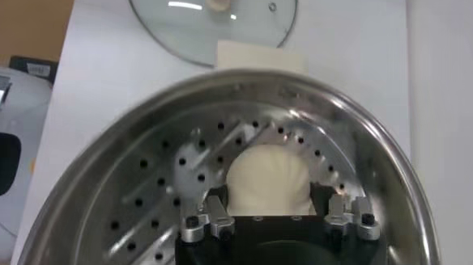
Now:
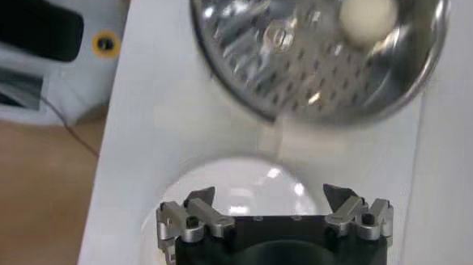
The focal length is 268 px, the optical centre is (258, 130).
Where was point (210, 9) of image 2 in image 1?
out of view
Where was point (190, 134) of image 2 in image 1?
out of view
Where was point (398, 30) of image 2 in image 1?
hidden
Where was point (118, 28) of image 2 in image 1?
hidden
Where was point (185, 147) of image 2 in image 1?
out of view
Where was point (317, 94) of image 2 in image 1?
out of view
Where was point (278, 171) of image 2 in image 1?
out of view
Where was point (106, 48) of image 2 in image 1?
hidden
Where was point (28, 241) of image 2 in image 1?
out of view
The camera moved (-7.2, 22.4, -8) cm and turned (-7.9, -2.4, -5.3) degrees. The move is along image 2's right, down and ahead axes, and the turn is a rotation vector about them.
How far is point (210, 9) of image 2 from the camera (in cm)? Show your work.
Same point in image 1: out of view, so can't triangulate
Depth by eye ≈ 30.8 cm
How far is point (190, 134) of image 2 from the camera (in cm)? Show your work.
Same point in image 1: out of view, so can't triangulate
Depth by eye ≈ 44.7 cm
